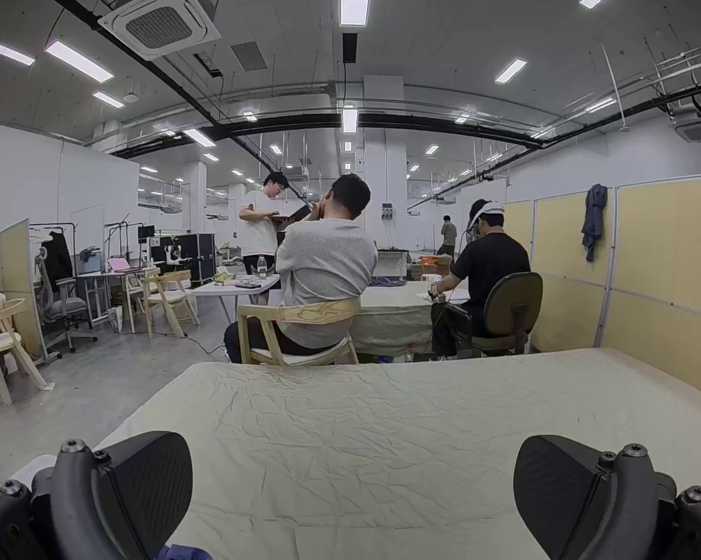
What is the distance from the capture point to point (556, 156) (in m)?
6.412

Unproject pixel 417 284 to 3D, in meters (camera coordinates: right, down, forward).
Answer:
(0.709, 0.042, 2.976)

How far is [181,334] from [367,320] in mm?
2068

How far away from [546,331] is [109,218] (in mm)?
7008

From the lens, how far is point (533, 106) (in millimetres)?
6304

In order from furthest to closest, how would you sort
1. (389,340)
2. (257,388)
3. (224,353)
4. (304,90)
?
(304,90) > (224,353) > (389,340) > (257,388)

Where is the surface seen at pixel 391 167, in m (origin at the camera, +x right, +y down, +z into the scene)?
(0.970, -2.701, 6.455)

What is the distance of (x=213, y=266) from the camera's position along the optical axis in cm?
674.5

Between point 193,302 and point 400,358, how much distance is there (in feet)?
8.892

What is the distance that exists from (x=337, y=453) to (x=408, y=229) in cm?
644.8

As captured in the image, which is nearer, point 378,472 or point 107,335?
point 378,472

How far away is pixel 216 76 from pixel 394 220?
5772 millimetres

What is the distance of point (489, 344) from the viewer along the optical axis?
1538 millimetres

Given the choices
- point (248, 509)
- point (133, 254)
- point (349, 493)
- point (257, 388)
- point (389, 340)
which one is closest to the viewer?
point (248, 509)

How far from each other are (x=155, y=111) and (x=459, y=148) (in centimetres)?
875.9

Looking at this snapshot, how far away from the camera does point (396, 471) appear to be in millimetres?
513

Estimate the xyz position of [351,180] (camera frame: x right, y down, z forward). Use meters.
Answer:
(0.001, -0.459, 1.265)

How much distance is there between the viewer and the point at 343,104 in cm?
589.2

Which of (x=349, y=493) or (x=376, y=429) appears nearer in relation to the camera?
(x=349, y=493)

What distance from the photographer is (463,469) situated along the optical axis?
496mm

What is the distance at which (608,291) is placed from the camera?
1.364 m

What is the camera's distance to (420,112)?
20.120 feet

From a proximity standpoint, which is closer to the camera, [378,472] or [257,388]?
[378,472]
